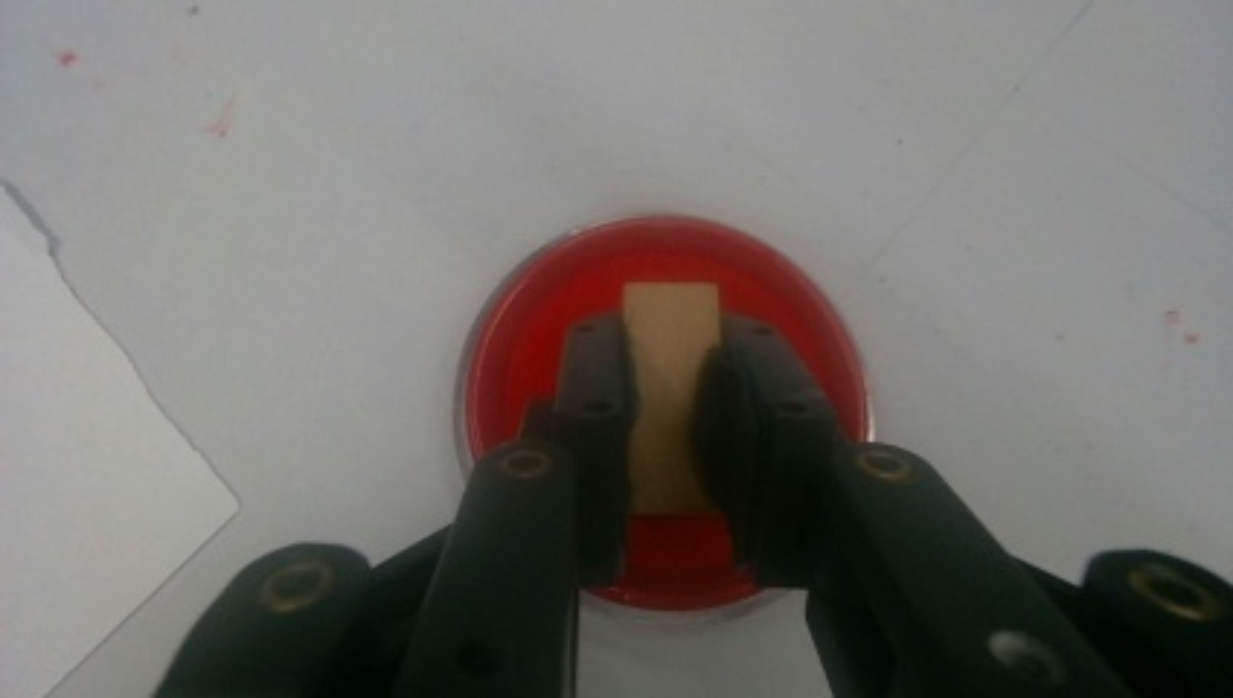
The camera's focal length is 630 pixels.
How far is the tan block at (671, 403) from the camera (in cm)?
9.3
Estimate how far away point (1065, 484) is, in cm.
13.3
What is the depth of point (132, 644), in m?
0.11
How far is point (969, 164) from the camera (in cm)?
15.7
